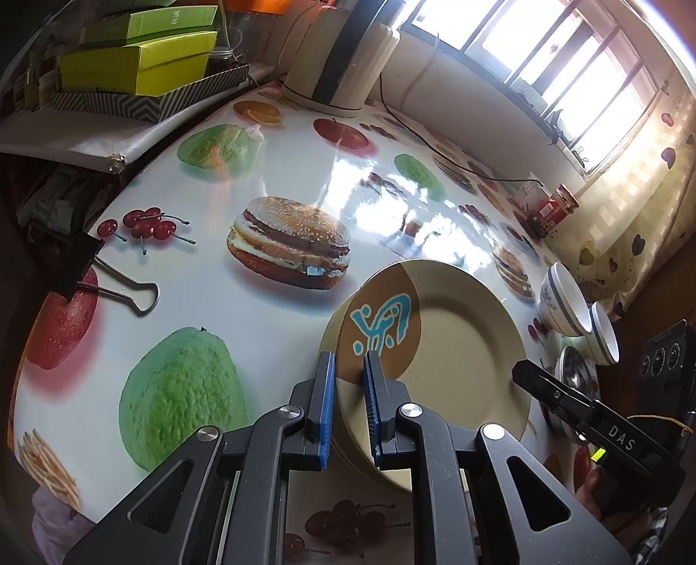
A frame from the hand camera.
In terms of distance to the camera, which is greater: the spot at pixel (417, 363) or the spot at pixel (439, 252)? the spot at pixel (439, 252)
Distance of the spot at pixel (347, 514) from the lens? about 116 mm
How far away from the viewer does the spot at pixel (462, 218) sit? about 337 mm
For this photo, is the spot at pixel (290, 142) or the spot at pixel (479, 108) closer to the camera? the spot at pixel (290, 142)
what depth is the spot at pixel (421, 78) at about 453 mm
